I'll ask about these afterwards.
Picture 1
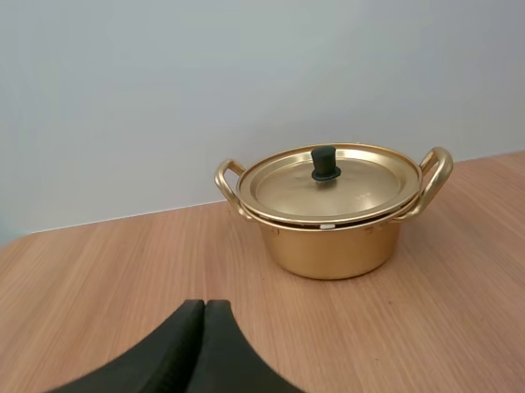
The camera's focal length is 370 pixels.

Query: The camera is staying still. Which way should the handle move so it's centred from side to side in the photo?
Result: Left.
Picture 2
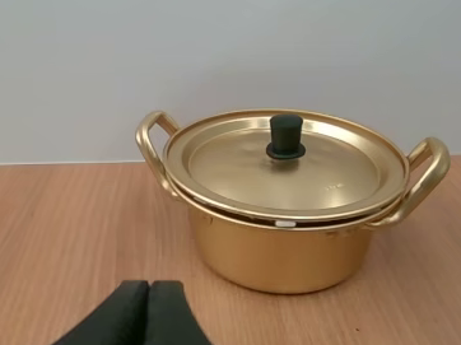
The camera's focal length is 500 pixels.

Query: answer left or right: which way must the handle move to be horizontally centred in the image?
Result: Right.
